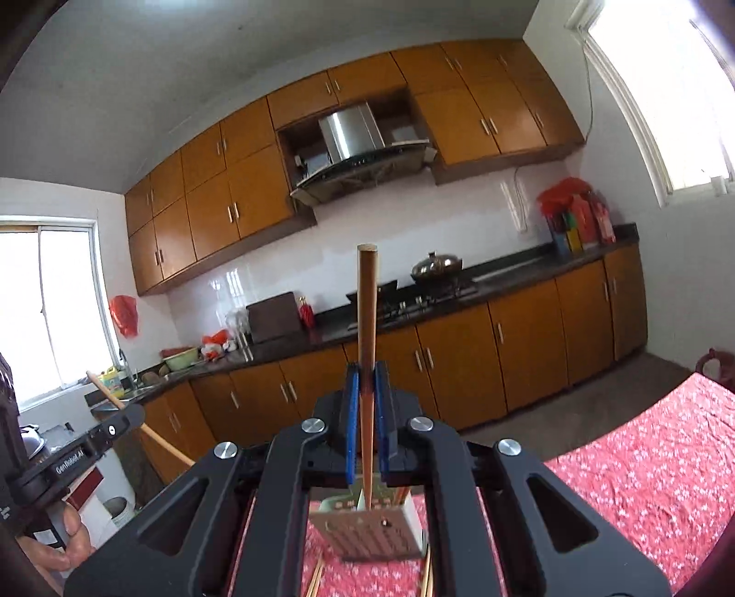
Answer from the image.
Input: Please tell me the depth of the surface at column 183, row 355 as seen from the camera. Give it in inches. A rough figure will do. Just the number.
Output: 75
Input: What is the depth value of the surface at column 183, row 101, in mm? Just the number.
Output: 1542
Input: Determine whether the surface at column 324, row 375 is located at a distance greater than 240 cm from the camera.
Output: no
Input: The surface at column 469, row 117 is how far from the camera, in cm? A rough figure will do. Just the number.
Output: 141
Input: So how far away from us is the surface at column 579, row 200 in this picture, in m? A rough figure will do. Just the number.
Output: 1.36
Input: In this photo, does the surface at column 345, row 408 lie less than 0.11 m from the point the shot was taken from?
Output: yes
